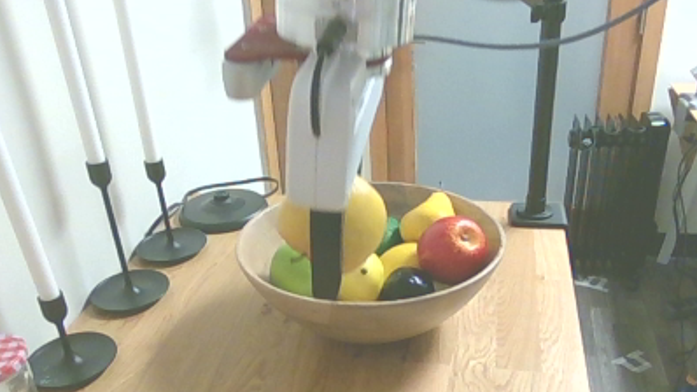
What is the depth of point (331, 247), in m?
0.477
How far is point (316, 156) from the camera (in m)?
0.384
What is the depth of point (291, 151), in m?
0.386
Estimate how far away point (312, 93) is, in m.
0.362
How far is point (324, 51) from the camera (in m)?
0.363
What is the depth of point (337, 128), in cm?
37.7
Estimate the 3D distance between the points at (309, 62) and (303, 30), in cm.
3.0
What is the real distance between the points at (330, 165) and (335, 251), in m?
0.104
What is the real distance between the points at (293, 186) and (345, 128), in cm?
4.6
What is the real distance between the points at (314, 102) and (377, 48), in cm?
7.2
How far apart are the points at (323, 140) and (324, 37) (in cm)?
5.4
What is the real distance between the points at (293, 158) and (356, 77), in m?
0.057
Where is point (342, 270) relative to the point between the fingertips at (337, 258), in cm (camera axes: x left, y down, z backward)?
-0.4, 0.9, 4.8
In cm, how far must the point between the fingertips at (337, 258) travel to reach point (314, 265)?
4.9
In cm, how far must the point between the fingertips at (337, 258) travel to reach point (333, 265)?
5.0
